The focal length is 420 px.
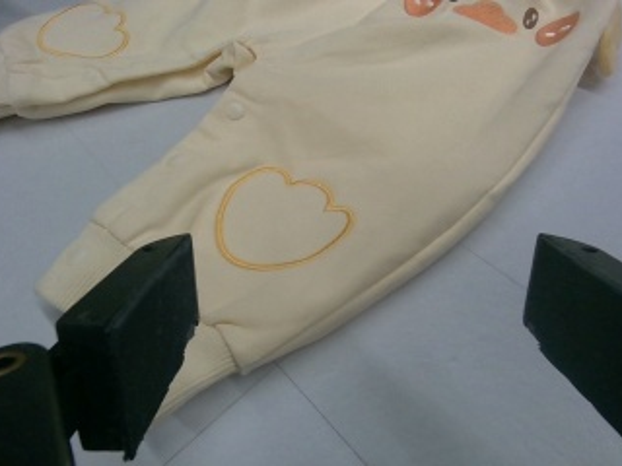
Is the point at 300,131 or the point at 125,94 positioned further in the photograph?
the point at 125,94

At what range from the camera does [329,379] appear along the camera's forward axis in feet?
0.512

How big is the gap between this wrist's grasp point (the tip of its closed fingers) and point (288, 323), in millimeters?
60

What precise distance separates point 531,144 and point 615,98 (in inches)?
2.96

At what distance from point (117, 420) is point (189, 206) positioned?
0.135 metres

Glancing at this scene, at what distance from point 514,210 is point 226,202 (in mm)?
134

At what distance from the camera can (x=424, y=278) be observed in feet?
0.581

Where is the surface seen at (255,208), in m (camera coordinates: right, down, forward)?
(-0.026, -0.011, 0.198)

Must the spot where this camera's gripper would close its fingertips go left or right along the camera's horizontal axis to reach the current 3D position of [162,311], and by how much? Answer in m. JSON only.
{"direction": "left", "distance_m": 0.039}

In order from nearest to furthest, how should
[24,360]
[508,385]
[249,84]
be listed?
1. [24,360]
2. [508,385]
3. [249,84]

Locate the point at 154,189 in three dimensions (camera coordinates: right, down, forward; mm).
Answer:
(-70, -20, 192)

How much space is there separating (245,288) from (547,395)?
12.0 cm

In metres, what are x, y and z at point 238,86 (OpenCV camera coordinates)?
(-0.039, -0.079, 0.227)

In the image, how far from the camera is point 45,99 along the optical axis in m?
0.240

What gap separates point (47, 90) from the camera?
243mm

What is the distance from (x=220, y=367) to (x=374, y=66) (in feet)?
0.621

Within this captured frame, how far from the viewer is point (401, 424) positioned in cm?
14.5

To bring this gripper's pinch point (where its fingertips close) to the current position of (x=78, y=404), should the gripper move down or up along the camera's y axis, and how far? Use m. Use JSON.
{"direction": "down", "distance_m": 0.021}

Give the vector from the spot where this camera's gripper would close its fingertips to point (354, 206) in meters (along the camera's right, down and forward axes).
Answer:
(0.009, -0.019, 0.087)

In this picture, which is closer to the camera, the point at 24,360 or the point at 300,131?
the point at 24,360

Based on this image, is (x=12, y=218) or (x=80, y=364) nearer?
(x=80, y=364)

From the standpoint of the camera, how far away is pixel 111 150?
23.8 cm

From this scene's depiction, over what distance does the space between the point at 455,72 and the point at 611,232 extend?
12.8cm

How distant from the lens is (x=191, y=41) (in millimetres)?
271

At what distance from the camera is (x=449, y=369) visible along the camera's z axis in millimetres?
154

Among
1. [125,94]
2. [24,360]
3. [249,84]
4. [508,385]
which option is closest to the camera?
[24,360]

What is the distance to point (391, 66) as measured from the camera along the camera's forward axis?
0.250 m
